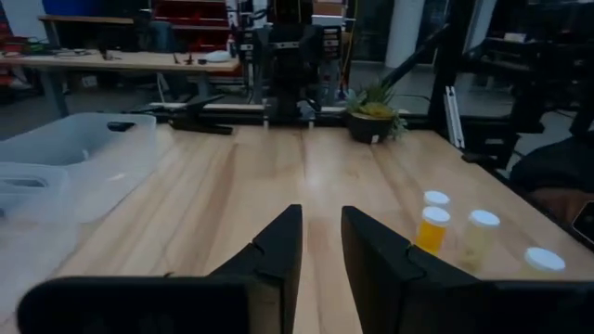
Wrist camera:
Direction to move the gripper sideways, toward the white cap at (545, 261): right.
To place the bottle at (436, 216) at the white cap at (545, 261), the robot would have to move it horizontally to the right in the image.
